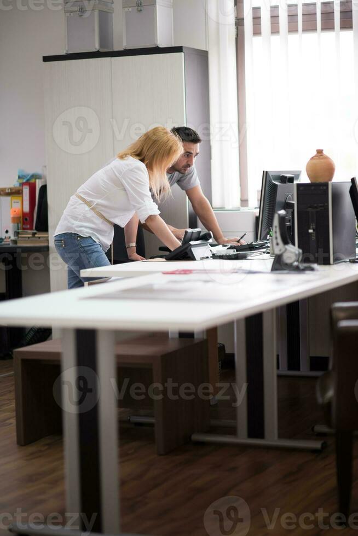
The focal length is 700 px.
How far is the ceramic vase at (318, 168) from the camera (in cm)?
378.9
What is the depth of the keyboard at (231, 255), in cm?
348.6
